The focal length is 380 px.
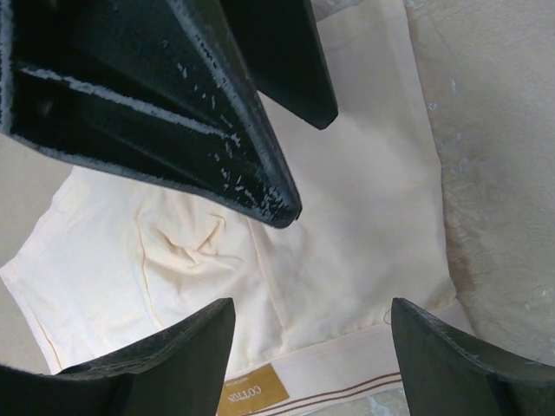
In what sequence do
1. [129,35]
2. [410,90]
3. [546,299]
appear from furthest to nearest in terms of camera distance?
1. [410,90]
2. [546,299]
3. [129,35]

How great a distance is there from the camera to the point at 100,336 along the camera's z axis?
0.305 m

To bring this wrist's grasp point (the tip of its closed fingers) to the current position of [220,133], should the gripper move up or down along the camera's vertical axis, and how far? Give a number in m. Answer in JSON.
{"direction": "up", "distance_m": 0.058}

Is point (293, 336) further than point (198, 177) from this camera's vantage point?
Yes

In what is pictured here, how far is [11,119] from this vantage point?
0.326ft

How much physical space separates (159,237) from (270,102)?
122 mm

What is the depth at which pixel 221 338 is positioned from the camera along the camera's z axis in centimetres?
12.7

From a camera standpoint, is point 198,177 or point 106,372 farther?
point 198,177

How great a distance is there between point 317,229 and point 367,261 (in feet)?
0.110

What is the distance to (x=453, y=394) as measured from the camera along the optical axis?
0.076 meters

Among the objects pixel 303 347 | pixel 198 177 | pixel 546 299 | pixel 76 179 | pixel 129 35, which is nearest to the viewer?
pixel 129 35

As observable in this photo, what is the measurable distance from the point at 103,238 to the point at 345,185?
0.646ft

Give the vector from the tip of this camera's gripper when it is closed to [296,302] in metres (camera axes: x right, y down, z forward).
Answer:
(-0.002, 0.018, 0.076)

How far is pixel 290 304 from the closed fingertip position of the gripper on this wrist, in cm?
8.1

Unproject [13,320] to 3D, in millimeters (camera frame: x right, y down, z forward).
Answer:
(-237, 101, 361)

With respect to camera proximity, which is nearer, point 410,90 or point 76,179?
point 410,90

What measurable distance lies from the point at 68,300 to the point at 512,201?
33.0 cm

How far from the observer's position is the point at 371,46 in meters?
0.197

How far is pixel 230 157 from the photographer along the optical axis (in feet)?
0.359

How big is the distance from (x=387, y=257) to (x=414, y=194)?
0.119ft

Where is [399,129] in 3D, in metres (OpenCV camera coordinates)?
(0.064, -0.041, 0.191)

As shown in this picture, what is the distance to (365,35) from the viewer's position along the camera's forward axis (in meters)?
0.199

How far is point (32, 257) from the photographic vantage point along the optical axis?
34.4cm

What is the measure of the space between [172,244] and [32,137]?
169 mm

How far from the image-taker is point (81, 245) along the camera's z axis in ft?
1.027

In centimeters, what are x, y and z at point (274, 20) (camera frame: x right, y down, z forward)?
(-0.1, -7.8, 15.8)

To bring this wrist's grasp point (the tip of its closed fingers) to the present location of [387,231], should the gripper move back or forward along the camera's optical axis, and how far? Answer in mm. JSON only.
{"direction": "forward", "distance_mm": 50}
